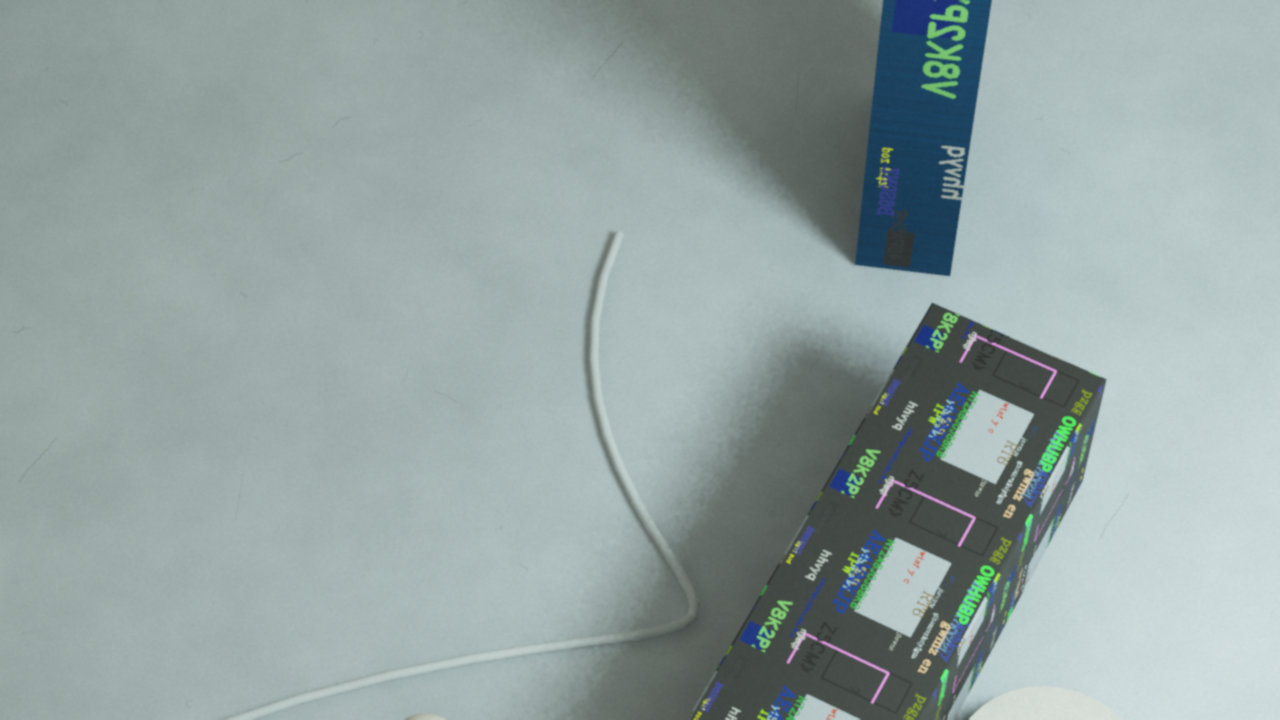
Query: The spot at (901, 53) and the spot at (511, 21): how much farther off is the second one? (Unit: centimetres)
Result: 17.0 cm
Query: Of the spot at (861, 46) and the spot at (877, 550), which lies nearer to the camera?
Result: the spot at (877, 550)
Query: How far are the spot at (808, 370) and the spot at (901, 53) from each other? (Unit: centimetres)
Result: 13.9 cm
